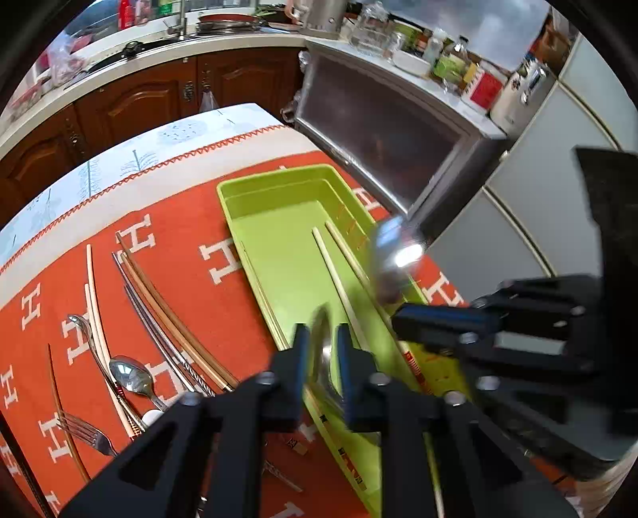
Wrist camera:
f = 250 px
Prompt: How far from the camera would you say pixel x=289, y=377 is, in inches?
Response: 3.4

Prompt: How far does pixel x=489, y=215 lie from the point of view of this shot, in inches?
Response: 18.0

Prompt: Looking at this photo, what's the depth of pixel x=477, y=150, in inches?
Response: 15.9

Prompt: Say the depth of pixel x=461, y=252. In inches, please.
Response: 22.1

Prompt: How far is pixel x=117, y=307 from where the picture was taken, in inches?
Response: 6.5

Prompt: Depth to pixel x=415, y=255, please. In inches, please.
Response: 5.7

